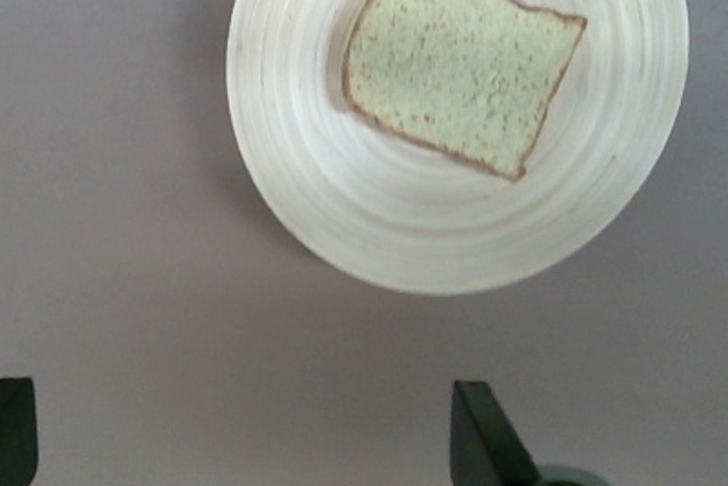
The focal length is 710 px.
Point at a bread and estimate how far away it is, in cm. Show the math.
Position in the image: (454, 66)
Endpoints: (355, 23), (549, 100)
Size in the image = sqrt((549 - 355)^2 + (100 - 23)^2) = 209 px
Physical size ≈ 14.2 cm
Depth = focal length * physical size / size in the image = 710 * 14.2 / 209 = 48.2 cm
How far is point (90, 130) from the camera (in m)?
0.477
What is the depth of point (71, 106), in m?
0.472
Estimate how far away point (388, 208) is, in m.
0.492
